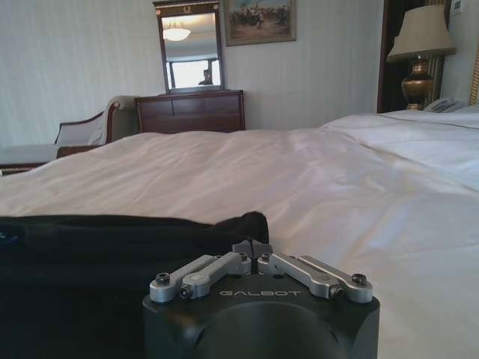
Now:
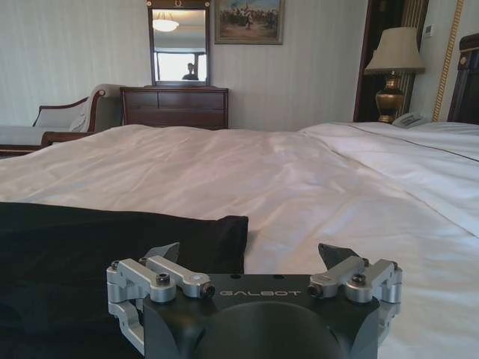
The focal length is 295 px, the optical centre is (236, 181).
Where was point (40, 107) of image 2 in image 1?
[60, 124]
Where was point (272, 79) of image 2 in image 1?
[287, 77]
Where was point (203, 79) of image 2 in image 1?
[217, 83]
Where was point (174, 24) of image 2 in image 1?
[186, 32]
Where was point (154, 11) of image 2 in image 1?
[164, 20]
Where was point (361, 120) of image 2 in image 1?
[386, 110]
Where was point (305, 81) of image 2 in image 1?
[323, 76]
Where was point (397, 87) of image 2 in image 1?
[425, 72]
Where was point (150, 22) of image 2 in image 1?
[161, 31]
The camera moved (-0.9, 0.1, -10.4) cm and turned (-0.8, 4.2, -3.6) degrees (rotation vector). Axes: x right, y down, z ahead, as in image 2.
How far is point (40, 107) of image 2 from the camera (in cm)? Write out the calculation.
In image 1: (60, 124)
Lens distortion: small
Without the rotation = (60, 124) rotated by (0.8, -4.2, 3.6) degrees = (33, 105)
Parallax in x = 33 - 40 = -7 px, too small to triangulate
Depth by eye ~ 361.9 cm
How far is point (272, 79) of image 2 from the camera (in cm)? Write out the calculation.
In image 1: (287, 77)
Lens distortion: small
Without the rotation = (287, 77) rotated by (0.8, -4.2, 3.6) degrees = (272, 76)
Parallax in y = 76 - 79 = -3 px, too small to triangulate
Depth by eye ~ 359.2 cm
